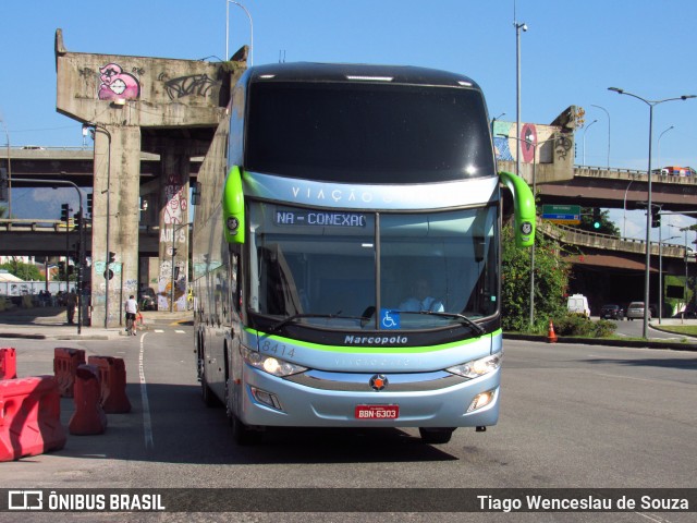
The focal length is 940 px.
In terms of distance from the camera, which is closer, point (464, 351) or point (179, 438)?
point (464, 351)

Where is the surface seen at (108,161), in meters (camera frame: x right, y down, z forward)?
(-12.89, -5.35, 50.19)

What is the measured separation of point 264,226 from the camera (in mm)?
9117

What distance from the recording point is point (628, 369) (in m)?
22.9

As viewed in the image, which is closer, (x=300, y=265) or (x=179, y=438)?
(x=300, y=265)

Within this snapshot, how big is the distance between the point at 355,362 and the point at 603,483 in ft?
8.05

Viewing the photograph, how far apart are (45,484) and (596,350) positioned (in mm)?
28026

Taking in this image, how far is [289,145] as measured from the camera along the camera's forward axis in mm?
9359

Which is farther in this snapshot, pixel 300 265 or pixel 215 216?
pixel 215 216

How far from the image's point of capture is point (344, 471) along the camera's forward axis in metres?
8.72

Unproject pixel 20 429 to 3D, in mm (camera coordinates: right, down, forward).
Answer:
(-3415, 1750, 9727)

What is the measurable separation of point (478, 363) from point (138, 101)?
44.6m

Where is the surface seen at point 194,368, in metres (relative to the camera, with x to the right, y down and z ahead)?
(-3.85, 2.68, 23.36)

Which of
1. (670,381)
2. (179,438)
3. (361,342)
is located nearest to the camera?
(361,342)

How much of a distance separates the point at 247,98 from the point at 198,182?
7355 millimetres

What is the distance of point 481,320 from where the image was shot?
29.9ft

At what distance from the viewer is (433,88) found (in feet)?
32.0

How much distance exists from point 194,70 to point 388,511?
153 feet

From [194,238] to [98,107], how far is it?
3468cm

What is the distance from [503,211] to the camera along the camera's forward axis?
10008mm

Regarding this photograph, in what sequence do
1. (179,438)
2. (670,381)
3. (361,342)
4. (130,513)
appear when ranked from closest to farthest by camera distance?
(130,513)
(361,342)
(179,438)
(670,381)

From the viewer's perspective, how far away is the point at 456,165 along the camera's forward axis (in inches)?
371

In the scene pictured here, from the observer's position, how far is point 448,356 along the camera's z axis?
888 cm
